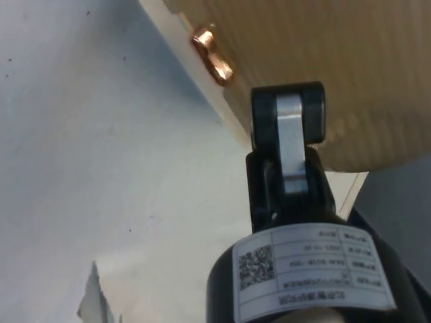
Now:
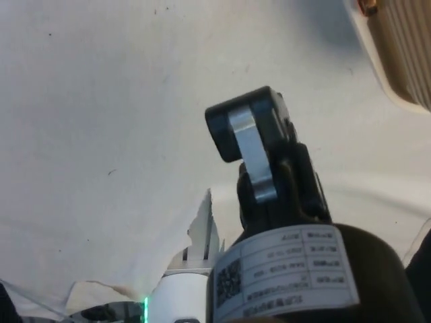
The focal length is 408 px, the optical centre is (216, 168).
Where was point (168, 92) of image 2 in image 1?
[25, 162]
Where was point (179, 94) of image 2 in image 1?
[39, 163]
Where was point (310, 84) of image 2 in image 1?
[181, 139]
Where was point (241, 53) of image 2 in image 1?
[101, 115]
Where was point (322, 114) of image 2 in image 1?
[199, 168]
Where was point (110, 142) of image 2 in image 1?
out of view
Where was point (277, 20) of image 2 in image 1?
[133, 79]
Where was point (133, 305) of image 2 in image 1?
out of view
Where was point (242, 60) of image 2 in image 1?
[104, 121]
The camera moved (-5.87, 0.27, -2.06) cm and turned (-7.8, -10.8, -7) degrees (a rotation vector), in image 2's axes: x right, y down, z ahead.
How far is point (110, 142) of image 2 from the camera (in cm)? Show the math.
Match in image 1: out of view, so can't triangulate
Depth: about 56.7 cm
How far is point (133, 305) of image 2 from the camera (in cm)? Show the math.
Match in image 1: out of view, so can't triangulate
Depth: about 84.4 cm
